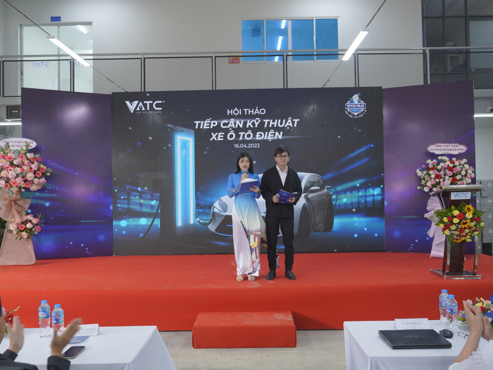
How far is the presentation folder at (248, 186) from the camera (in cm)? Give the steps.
Opposite edges: (240, 184), (257, 184)
Actual size: about 22.4 cm
Size in pixels = 257 - 240 = 17 px
Focal length: about 420 px
Distance = focal length * actual size / size in pixels = 420 * 22.4 / 17 = 553.4 cm
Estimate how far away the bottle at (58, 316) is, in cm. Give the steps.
Opposite edges: (58, 303), (58, 332)
Actual size: about 16.7 cm
Size in pixels = 332 - 303 = 29 px
Distance = focal length * actual size / size in pixels = 420 * 16.7 / 29 = 241.9 cm
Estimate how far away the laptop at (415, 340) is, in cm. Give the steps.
Opposite edges: (382, 339), (446, 339)
Actual size: about 36.6 cm
Size in pixels = 446 - 382 = 64 px
Distance = focal length * actual size / size in pixels = 420 * 36.6 / 64 = 240.2 cm
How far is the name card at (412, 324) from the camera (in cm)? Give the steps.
Opposite edges: (394, 324), (429, 323)
Actual size: about 21.4 cm
Size in pixels = sqrt((429 - 394)^2 + (324 - 323)^2) = 35 px
Distance = focal length * actual size / size in pixels = 420 * 21.4 / 35 = 256.8 cm
